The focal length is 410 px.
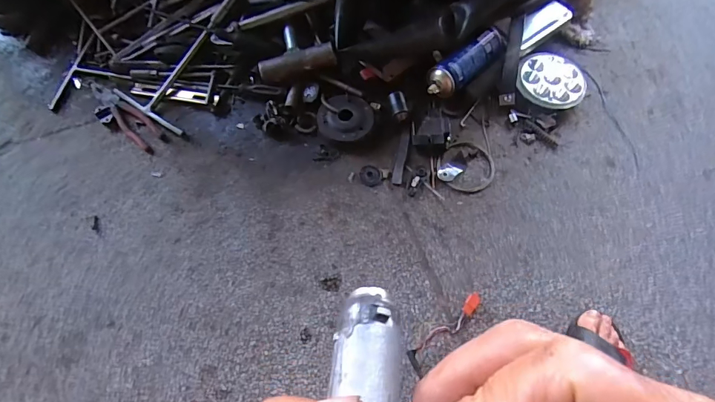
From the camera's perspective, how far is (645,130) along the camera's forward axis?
786 millimetres

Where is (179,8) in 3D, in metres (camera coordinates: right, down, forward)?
(-0.350, -0.378, 0.812)

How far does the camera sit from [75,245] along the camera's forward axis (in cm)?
68.0

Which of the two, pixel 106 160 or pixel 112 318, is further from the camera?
pixel 106 160

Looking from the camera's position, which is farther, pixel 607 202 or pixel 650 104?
pixel 650 104

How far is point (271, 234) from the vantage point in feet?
2.265

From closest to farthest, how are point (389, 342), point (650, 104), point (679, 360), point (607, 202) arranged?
1. point (389, 342)
2. point (679, 360)
3. point (607, 202)
4. point (650, 104)

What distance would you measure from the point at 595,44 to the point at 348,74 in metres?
0.522

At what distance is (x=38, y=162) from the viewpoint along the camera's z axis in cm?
74.1

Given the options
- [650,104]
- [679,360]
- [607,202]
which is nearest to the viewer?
[679,360]

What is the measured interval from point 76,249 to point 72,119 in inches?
10.42

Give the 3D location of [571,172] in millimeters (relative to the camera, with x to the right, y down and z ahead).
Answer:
(386, -52, 746)

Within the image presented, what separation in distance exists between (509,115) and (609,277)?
1.083 feet

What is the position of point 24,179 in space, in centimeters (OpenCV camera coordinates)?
(-58.9, -3.9, 73.2)

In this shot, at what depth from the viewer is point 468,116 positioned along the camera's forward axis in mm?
785

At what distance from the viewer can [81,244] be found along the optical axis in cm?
68.2

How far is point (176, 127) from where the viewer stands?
2.520 feet

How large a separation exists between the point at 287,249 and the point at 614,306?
1.714ft

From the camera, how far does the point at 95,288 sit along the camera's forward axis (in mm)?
651

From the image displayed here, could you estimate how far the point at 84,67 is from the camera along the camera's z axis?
0.819m

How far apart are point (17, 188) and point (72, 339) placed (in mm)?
307

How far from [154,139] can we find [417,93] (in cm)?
49.9

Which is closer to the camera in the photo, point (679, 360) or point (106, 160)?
point (679, 360)
